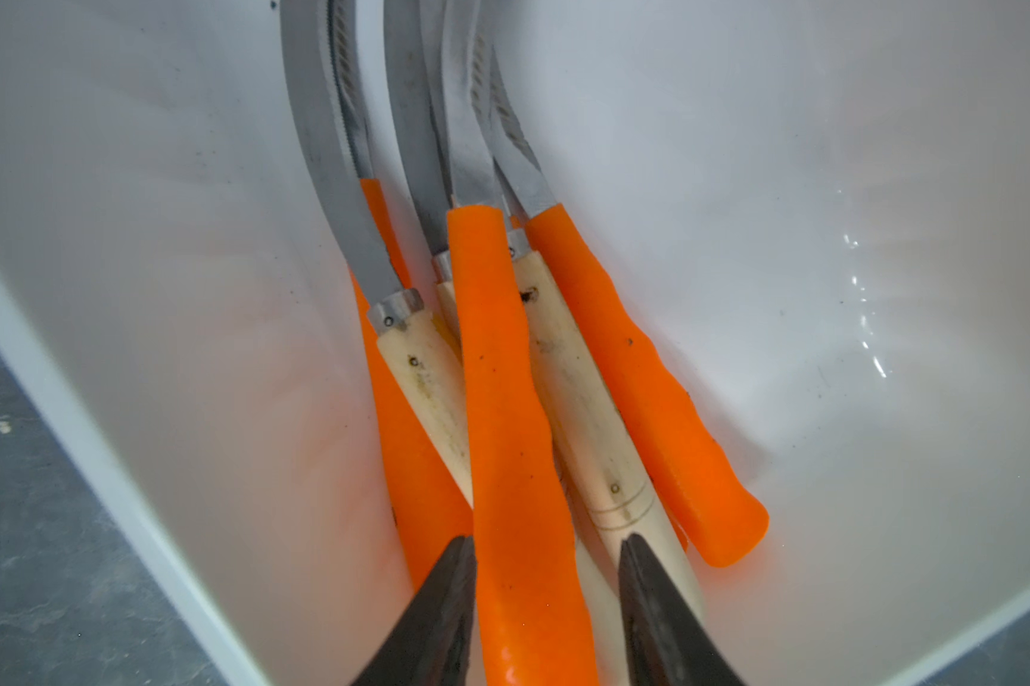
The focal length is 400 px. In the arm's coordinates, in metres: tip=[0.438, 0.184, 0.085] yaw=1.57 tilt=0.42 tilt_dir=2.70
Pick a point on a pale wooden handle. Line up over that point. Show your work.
Pale wooden handle: at (591, 438)
Going straight down, the gripper lands at: (550, 558)
Error right in the image ≈ 0.017 m
Error up in the image ≈ 0.017 m
Image right, in the arm's axes = (cos(yaw), sin(yaw)) = (cos(1.57), sin(1.57)) = (0.001, 1.000)
Image up, in the arm's axes = (-sin(yaw), cos(yaw)) = (-1.000, 0.001)
Move = error right × image right + error up × image up = 0.017 × (0.001, 1.000) + 0.017 × (-1.000, 0.001) = (-0.017, 0.017) m
Target = tip + move = (0.438, 0.184) + (-0.017, 0.017) = (0.421, 0.201) m
Length of the move = √((-0.017)² + 0.017²) = 0.024 m
Already lined up (within 0.02 m)? 0.024 ≥ 0.02, so no
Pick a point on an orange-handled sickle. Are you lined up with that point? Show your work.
Orange-handled sickle: at (722, 517)
Going straight down, the gripper lands at: (550, 558)
Error right in the image ≈ 0.076 m
Error up in the image ≈ -0.022 m, ignoring height (the point only appears above the landing spot because of the viewpoint)
Image right, in the arm's axes = (cos(yaw), sin(yaw)) = (cos(1.57), sin(1.57)) = (0.001, 1.000)
Image up, in the arm's axes = (-sin(yaw), cos(yaw)) = (-1.000, 0.001)
Move = error right × image right + error up × image up = 0.076 × (0.001, 1.000) + (-0.022) × (-1.000, 0.001) = (0.022, 0.076) m
Target = tip + move = (0.438, 0.184) + (0.022, 0.076) = (0.460, 0.260) m
Length of the move = √(0.022² + 0.076²) = 0.079 m
Lined up (within 0.02 m)? 0.079 ≥ 0.02, so no
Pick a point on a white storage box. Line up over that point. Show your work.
White storage box: at (834, 162)
Going straight down, the gripper lands at: (550, 558)
Error right in the image ≈ 0.125 m
Error up in the image ≈ 0.108 m
Image right, in the arm's axes = (cos(yaw), sin(yaw)) = (cos(1.57), sin(1.57)) = (0.001, 1.000)
Image up, in the arm's axes = (-sin(yaw), cos(yaw)) = (-1.000, 0.001)
Move = error right × image right + error up × image up = 0.125 × (0.001, 1.000) + 0.108 × (-1.000, 0.001) = (-0.108, 0.125) m
Target = tip + move = (0.438, 0.184) + (-0.108, 0.125) = (0.330, 0.309) m
Length of the move = √((-0.108)² + 0.125²) = 0.165 m
Already lined up (within 0.02 m)? 0.165 ≥ 0.02, so no
